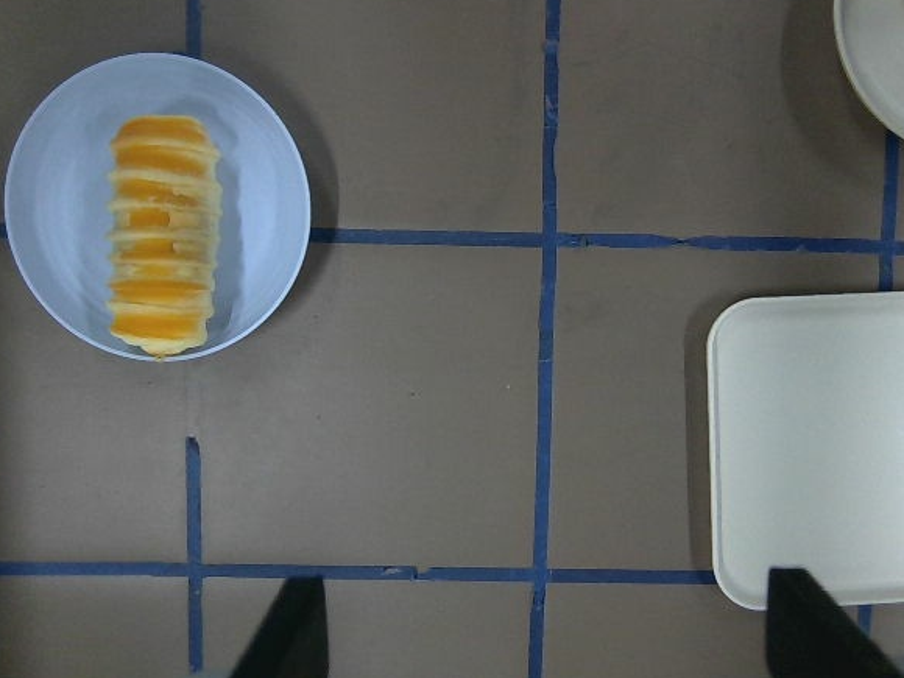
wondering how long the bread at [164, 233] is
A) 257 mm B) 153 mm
B) 153 mm
